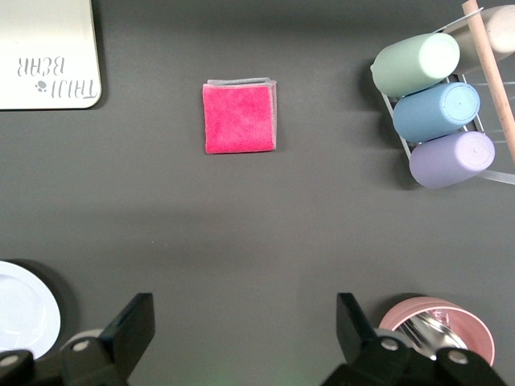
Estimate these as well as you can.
Input: Determine the physical width of the pink folded cloth.
Options: 9.8 inches | 2.2 inches | 4.7 inches
Output: 4.7 inches
Input: Give the depth of the pink folded cloth relative to the camera.
Options: 20.3 inches | 11.9 inches
Output: 20.3 inches
